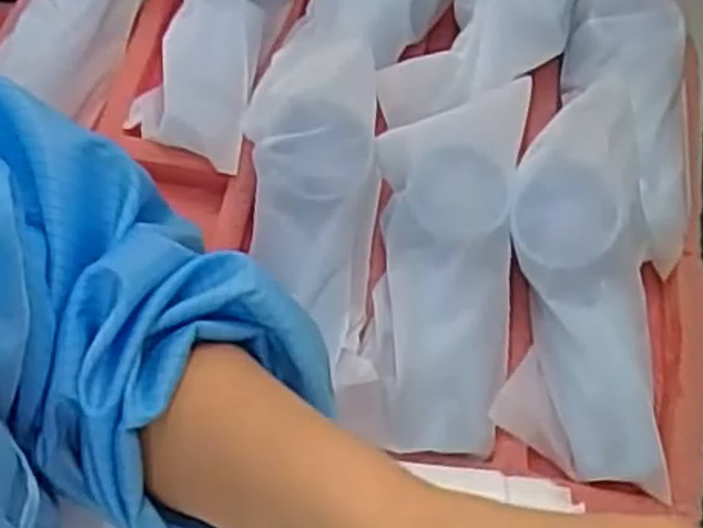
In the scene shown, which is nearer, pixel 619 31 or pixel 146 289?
pixel 146 289

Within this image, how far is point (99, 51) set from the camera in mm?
574

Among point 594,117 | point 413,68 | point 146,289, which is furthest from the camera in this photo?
point 413,68

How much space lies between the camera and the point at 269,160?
1.511ft

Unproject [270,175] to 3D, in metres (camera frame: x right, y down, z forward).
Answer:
(-0.040, -0.044, 0.461)

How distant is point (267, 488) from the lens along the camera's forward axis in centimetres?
31.6

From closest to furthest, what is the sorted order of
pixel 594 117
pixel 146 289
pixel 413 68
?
1. pixel 146 289
2. pixel 594 117
3. pixel 413 68

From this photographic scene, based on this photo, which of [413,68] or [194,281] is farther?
[413,68]

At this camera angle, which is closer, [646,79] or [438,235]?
[438,235]

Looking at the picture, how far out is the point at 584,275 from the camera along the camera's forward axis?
0.460 metres

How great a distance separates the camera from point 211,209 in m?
0.543

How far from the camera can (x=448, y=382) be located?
46.2 centimetres

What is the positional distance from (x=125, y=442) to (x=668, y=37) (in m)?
0.394

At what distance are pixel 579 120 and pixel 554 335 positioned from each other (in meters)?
0.107

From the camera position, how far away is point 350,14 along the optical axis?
1.821 ft

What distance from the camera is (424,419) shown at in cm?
45.8

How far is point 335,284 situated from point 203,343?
0.400ft

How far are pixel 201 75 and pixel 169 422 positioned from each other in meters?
0.248

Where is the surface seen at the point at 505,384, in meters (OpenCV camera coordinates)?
(0.076, 0.060, 0.466)

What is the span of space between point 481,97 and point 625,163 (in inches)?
3.37

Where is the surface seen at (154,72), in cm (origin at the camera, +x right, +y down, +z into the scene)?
(-12.0, -11.6, 56.4)

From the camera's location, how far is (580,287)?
18.17 inches

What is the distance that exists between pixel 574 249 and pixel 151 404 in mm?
224
